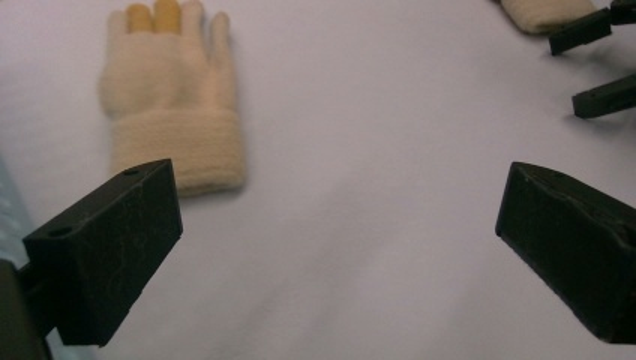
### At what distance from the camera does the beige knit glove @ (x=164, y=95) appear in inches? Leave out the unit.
7.8

